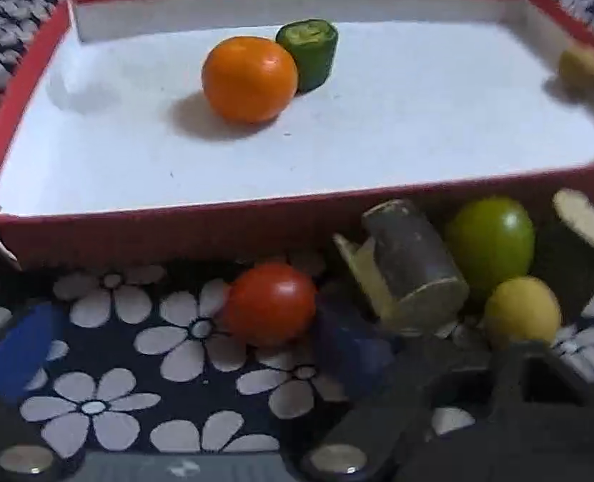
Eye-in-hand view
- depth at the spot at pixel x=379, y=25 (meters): 0.32
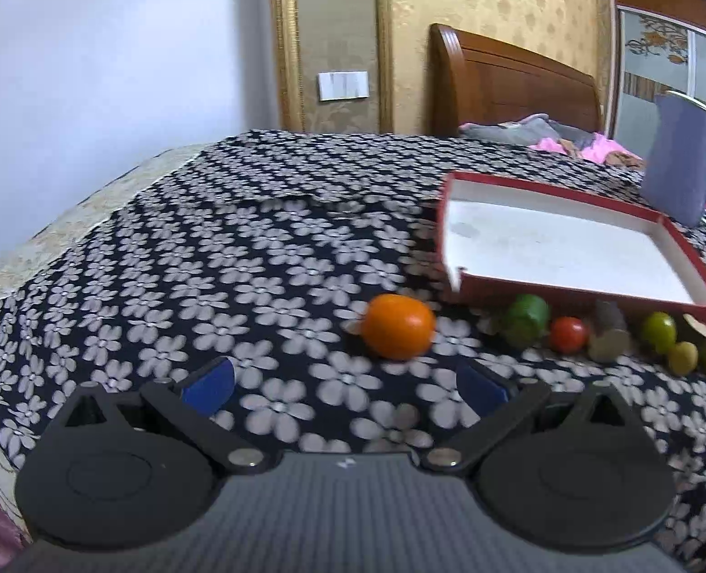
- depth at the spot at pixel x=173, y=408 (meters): 0.08
